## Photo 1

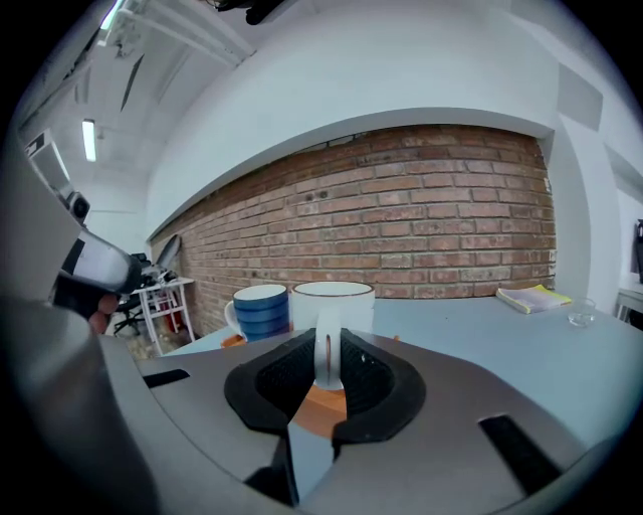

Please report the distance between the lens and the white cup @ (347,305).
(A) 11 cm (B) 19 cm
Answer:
(A)
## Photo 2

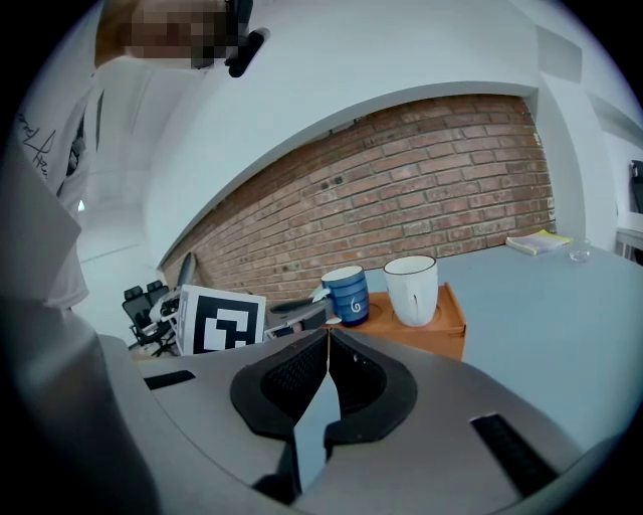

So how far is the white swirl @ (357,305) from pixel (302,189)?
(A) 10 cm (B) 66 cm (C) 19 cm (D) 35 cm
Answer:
(B)
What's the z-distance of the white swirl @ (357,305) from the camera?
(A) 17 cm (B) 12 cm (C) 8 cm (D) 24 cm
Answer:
(D)
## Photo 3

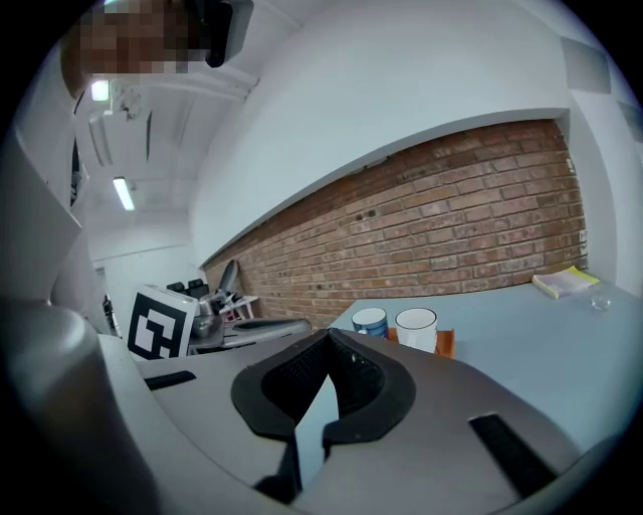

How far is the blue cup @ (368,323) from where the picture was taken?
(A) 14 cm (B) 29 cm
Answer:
(B)
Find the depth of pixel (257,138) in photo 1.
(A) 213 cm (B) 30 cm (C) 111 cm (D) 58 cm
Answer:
(D)
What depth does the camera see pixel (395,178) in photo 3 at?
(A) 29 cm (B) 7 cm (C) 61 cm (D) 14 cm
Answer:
(C)
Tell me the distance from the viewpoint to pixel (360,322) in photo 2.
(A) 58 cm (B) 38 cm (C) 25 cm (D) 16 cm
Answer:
(C)
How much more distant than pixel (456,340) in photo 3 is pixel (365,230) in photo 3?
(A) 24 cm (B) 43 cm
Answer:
(B)
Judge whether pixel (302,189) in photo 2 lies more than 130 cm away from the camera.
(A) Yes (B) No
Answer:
(B)
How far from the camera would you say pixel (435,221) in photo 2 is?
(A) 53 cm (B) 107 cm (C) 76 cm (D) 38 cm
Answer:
(A)
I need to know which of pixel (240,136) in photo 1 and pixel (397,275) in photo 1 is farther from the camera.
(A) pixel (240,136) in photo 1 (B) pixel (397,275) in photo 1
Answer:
(A)
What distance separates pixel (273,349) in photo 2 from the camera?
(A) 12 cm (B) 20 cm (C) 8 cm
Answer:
(C)
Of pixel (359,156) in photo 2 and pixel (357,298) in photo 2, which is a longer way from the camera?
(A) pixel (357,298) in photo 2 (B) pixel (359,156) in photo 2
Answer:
(B)
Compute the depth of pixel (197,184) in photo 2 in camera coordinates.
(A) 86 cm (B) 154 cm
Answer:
(A)
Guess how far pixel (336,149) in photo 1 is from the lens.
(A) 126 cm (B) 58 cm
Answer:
(B)
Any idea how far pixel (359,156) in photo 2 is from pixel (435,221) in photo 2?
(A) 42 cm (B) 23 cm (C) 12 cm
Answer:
(A)
